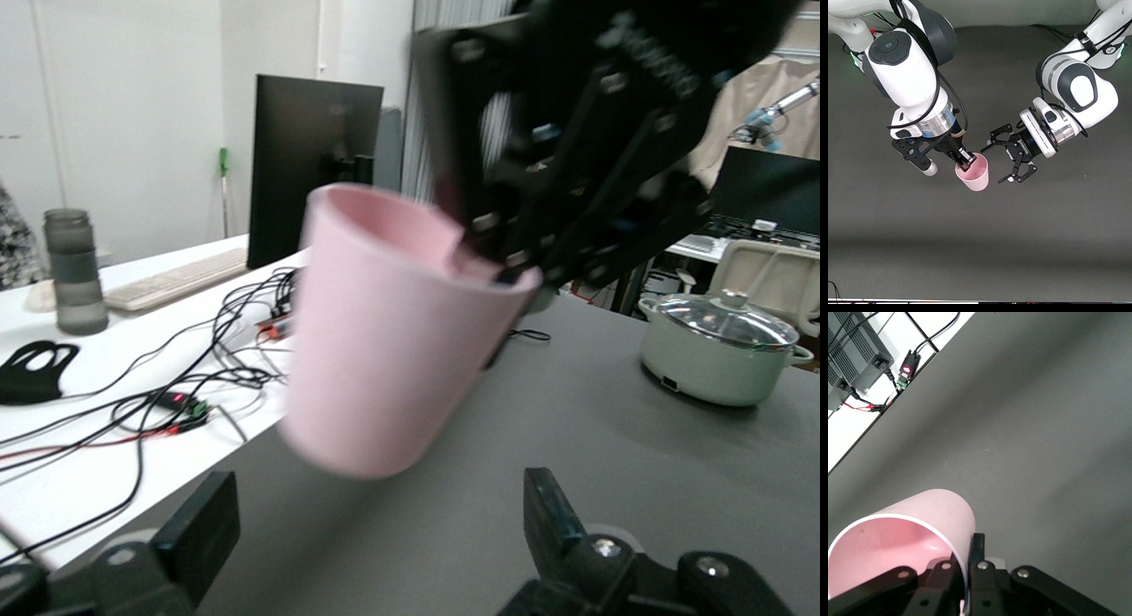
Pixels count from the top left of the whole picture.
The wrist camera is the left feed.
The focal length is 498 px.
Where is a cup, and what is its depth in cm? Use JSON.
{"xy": [386, 346], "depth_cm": 16.7}
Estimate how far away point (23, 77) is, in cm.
175.5
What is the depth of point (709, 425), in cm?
85.3
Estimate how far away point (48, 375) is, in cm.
75.4
